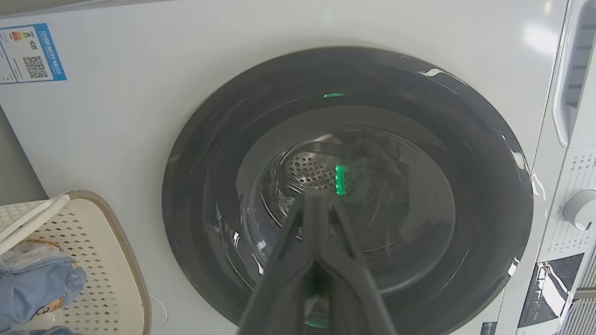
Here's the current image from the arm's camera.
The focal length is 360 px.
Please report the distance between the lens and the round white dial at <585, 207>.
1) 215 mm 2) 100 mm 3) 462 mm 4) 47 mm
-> 3
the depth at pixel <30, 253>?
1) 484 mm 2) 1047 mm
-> 1
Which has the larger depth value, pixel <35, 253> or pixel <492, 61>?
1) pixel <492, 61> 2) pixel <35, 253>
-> 2
